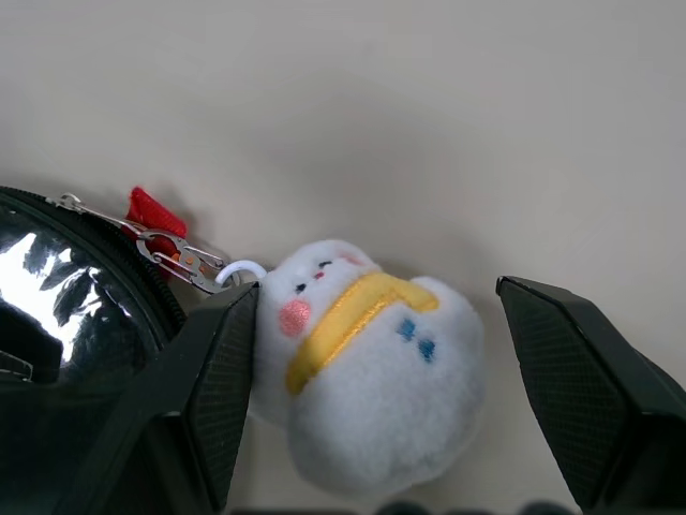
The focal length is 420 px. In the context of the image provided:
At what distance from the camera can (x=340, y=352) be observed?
0.085 metres

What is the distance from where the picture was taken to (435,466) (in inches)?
3.23

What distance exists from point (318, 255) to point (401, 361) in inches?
1.24

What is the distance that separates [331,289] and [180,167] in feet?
0.217

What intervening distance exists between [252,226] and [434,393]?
68 mm

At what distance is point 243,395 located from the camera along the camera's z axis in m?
0.084

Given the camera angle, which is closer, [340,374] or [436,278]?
[340,374]

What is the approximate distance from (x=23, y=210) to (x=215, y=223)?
49mm

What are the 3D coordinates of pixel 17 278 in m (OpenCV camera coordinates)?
(-0.086, 0.006, 0.113)

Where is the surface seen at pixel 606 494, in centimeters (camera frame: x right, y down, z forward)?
(4.2, 3.7, 6.5)

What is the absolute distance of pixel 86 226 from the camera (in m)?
0.112

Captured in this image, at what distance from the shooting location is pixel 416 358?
0.087 m

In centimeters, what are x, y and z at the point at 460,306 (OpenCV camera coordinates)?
(2.8, 1.1, 9.6)

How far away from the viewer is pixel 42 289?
4.42 inches

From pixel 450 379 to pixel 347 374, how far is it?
22 millimetres

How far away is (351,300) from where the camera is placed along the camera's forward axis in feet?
0.288

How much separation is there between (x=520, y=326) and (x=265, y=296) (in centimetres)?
5.7

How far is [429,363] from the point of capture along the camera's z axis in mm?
87

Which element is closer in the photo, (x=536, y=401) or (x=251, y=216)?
(x=536, y=401)

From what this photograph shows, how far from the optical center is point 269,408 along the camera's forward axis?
9.3 cm

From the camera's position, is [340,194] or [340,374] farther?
[340,194]
